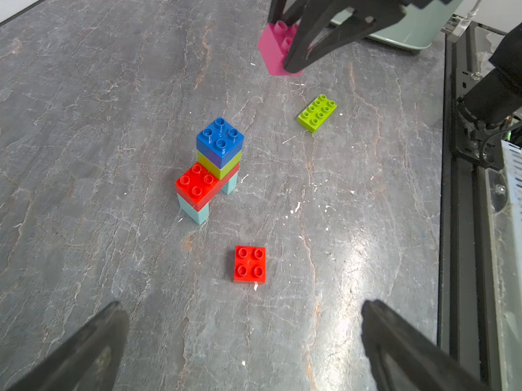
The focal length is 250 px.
Query: Which direction should the tilted pink brick at pixel column 271, row 51 be pushed, away from the camera or toward the camera, so it ends up the same distance from the lens as the lime brick at pixel column 316, row 113?
Result: away from the camera
Query: Cropping away the upper part of the picture bit by bit, which of the tilted pink brick at pixel column 271, row 51 or the lime brick at pixel column 316, row 113 is the last to remain?
Result: the lime brick
Query: If this scene were split into depth-ordered layers for compositing, would the layer for the tilted pink brick at pixel column 271, row 51 sit below the layer for the lime brick at pixel column 316, row 113?
Result: no
Query: If the picture loses rows of pixels from its top, does the lime brick at pixel column 316, row 113 outlast the tilted pink brick at pixel column 271, row 51?
Result: yes
